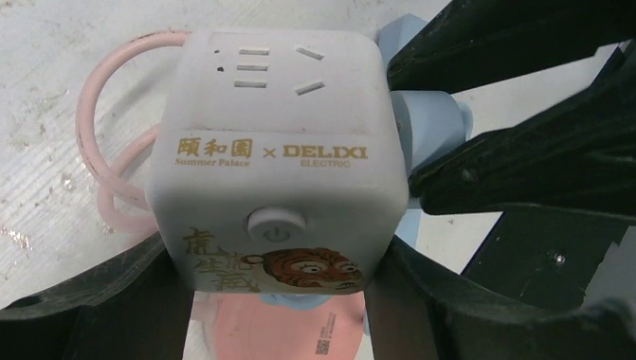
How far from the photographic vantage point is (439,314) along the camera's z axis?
69 mm

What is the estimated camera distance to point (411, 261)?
0.100 meters

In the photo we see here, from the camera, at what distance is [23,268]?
214 millimetres

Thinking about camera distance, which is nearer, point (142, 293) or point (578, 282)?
point (142, 293)

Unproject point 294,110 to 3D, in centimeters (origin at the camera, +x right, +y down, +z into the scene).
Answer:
(-0.5, -1.5, 9.1)

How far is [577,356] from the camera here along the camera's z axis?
4.1 centimetres

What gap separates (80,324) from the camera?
66 millimetres

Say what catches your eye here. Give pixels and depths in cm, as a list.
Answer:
- white cube socket [278,163]: 8.2 cm

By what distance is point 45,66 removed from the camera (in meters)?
0.220

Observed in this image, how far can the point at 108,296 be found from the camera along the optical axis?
0.255ft

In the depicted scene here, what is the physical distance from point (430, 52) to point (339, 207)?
0.060 meters

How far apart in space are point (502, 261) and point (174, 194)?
0.351 metres

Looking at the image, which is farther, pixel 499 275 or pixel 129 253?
pixel 499 275

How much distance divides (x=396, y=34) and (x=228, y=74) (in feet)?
0.746

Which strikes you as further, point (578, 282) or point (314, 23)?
point (578, 282)

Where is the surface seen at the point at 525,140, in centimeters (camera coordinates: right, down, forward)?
(4.4, -0.8, 9.0)

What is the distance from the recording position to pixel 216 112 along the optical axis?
3.49 inches

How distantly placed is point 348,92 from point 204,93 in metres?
0.033
